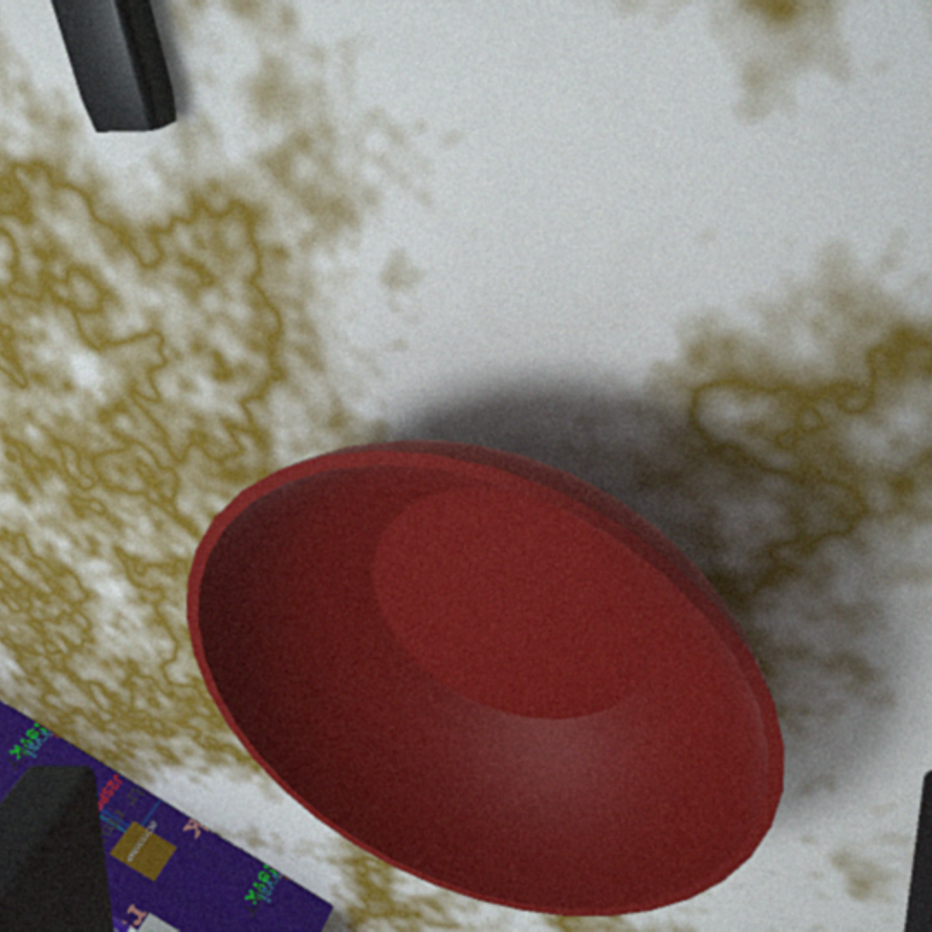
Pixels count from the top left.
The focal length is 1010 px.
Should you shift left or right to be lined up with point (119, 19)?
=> Hmm, left.
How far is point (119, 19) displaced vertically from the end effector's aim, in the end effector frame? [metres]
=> About 0.112 metres up.
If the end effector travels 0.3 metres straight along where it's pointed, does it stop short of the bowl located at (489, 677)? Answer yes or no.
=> No.
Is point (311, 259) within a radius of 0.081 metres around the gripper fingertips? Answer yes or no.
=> No.
